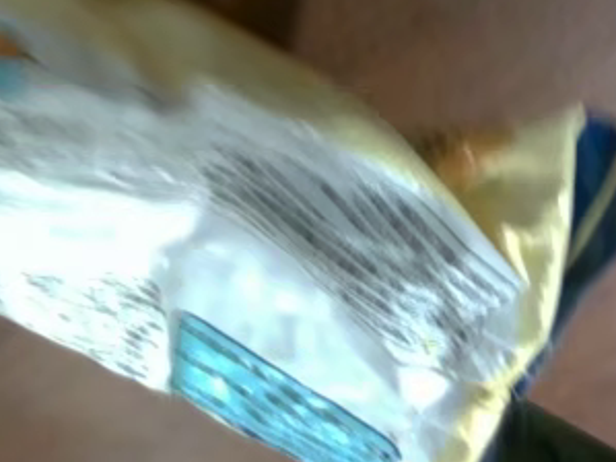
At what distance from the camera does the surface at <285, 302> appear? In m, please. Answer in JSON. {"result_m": 0.146}
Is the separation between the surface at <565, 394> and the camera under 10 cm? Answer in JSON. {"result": false}
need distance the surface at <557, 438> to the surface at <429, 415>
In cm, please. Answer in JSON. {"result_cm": 6.4}
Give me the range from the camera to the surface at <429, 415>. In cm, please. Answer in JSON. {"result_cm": 15.2}
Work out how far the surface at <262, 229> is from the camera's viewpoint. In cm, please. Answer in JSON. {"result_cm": 13.2}
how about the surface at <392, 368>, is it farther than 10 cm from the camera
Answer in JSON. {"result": true}
